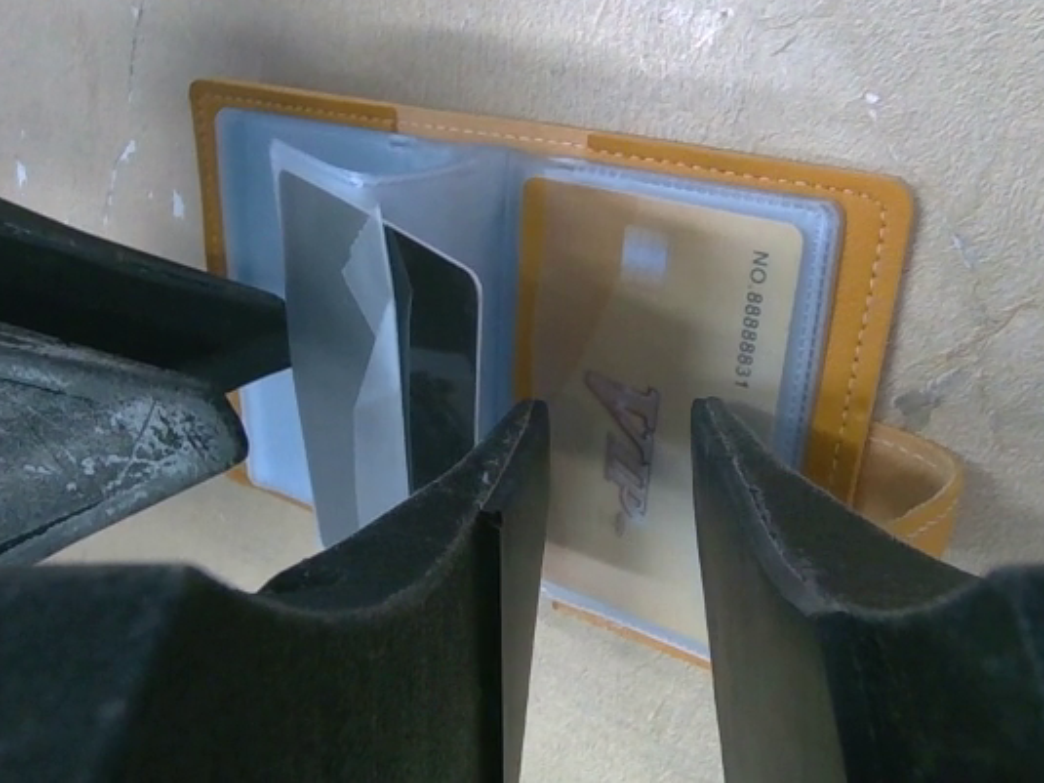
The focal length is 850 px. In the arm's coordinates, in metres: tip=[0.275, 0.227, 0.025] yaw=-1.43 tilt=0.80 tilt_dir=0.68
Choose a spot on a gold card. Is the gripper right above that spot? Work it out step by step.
Gold card: pixel (656, 276)
Where the gripper would land: (658, 391)
Offset right in the picture ≈ -0.001 m
Offset up in the picture ≈ 0.022 m
Picture right, in the arm's axes = (cos(yaw), sin(yaw)) = (cos(-1.43), sin(-1.43)) = (0.140, -0.990)
Picture up, in the arm's axes = (-sin(yaw), cos(yaw)) = (0.990, 0.140)
Move = offset right × picture right + offset up × picture up = -0.001 × (0.140, -0.990) + 0.022 × (0.990, 0.140) = (0.022, 0.004) m
New position = tip + move = (0.275, 0.227) + (0.022, 0.004) = (0.297, 0.231) m
Distance to move = √(0.022² + 0.004²) = 0.022 m
Lined up (within 0.02 m)? 0.022 ≥ 0.02, so no
